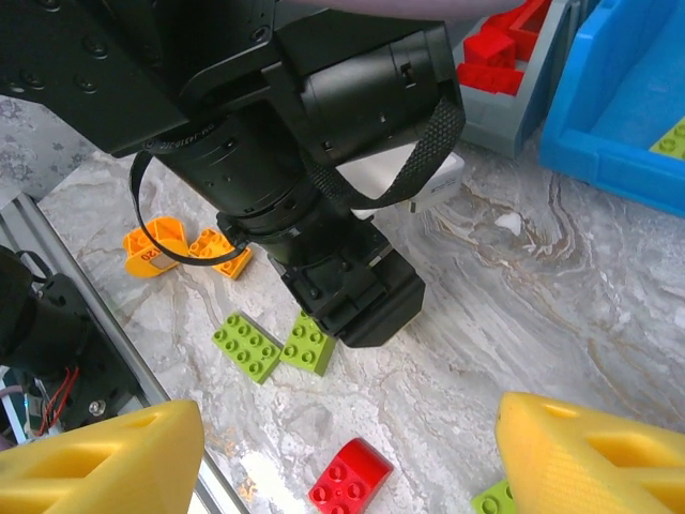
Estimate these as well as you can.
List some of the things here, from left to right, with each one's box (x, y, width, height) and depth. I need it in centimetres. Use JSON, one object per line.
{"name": "orange toy brick", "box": [122, 217, 66, 61], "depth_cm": 39.8}
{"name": "orange toy brick", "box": [189, 228, 64, 51], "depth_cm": 40.0}
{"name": "green toy brick", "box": [213, 314, 68, 70], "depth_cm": 34.5}
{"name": "red toy brick", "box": [308, 438, 85, 76], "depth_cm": 26.3}
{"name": "red toy brick", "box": [457, 63, 66, 32], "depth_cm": 37.9}
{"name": "gray plastic bin", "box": [461, 0, 135, 157], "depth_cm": 31.9}
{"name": "red toy brick", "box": [463, 28, 53, 41], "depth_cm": 38.5}
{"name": "red toy brick", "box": [483, 2, 45, 28], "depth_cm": 40.6}
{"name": "red toy brick", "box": [507, 0, 44, 61], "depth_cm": 38.4}
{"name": "blue plastic bin", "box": [541, 0, 144, 217], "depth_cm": 35.9}

